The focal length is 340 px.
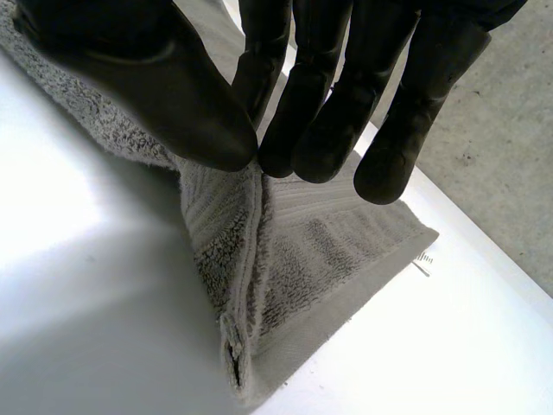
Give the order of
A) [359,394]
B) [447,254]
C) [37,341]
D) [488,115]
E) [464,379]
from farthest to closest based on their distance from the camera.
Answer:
[488,115]
[447,254]
[464,379]
[359,394]
[37,341]

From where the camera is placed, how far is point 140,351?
13.6cm

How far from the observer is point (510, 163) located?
1.960ft

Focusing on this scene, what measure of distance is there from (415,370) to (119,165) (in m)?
0.220

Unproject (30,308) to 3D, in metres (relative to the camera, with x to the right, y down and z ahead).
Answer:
(-0.090, 0.039, 0.126)

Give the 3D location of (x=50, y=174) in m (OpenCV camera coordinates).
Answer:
(-0.108, -0.015, 0.163)

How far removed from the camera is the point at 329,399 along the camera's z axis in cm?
16.5

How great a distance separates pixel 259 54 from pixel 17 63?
0.152m

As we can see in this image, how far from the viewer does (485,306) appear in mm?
363

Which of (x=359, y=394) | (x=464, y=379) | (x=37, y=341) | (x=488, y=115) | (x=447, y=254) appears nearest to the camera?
(x=37, y=341)

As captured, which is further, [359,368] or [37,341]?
[359,368]

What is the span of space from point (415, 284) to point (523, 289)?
35.5 centimetres

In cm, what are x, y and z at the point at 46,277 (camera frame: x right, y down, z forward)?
(-9.0, 2.9, 13.4)

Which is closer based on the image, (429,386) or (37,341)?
(37,341)

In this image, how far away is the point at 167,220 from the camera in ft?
0.597

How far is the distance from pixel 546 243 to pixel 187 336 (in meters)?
0.666

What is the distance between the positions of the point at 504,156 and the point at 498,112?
0.079 m

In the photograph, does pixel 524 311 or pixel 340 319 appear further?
pixel 524 311

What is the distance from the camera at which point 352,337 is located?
0.205m

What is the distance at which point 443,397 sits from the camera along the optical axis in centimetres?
21.7

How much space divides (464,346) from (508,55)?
1.778ft

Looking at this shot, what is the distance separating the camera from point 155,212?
18.1cm

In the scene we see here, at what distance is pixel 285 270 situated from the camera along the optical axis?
21.2 cm
